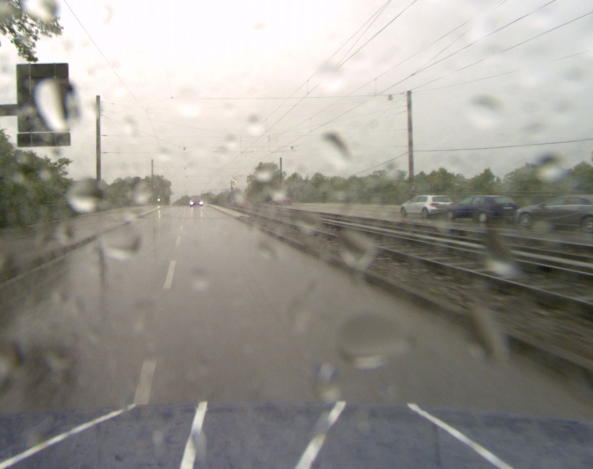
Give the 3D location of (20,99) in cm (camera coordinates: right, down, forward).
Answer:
(-989, -479, 1250)

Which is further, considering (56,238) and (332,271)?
(56,238)

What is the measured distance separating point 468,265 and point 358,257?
2.20 m

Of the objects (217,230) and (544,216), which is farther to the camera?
(544,216)

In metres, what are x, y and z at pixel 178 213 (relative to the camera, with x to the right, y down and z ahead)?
(-10.60, -1.78, 34.59)

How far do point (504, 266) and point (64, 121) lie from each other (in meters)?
13.6

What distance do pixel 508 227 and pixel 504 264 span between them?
1611 cm

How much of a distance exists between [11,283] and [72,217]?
21152 mm

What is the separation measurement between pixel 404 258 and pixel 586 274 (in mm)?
3492

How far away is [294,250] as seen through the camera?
11.6 metres

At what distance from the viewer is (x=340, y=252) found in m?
10.9

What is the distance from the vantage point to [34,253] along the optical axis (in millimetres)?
10196

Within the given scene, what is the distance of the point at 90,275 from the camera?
8.24 metres

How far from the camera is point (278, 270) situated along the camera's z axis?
8878mm

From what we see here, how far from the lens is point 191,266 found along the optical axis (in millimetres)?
9250

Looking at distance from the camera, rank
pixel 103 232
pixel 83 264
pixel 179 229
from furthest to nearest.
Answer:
pixel 179 229 > pixel 103 232 > pixel 83 264

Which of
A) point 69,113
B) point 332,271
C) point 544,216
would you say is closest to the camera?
point 332,271

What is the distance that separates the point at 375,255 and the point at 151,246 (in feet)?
23.0

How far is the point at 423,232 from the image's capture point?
16.7 meters

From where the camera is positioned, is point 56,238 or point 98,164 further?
point 98,164

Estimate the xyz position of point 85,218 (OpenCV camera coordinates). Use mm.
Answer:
(-14234, -987, 24964)

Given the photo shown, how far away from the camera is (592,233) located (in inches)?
724

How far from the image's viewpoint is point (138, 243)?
13854 millimetres
